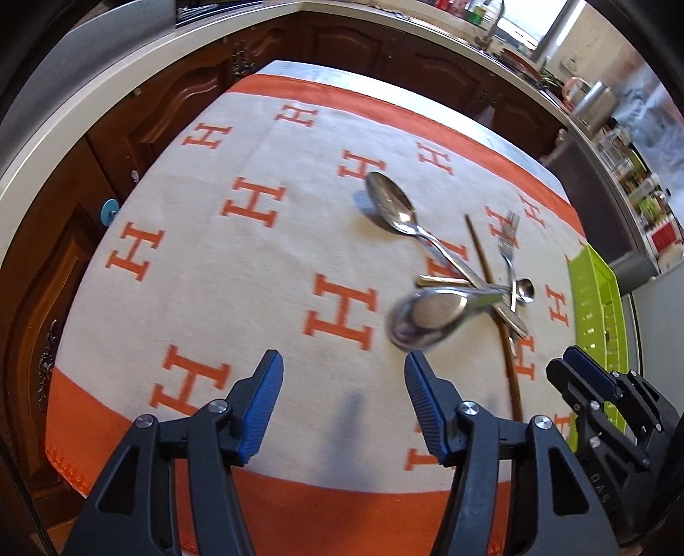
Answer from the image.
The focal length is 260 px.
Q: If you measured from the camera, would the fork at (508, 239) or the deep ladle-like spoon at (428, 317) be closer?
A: the deep ladle-like spoon
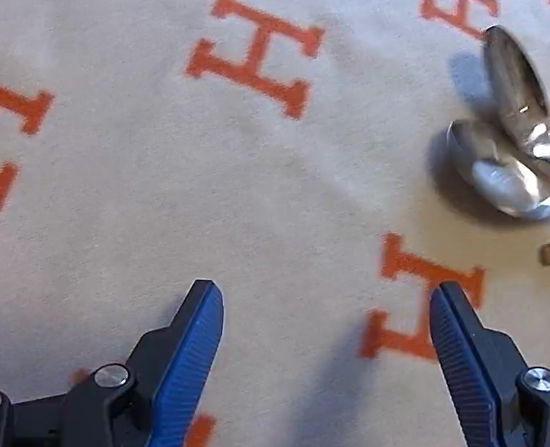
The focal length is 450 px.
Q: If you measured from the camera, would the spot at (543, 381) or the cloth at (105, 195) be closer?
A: the spot at (543, 381)
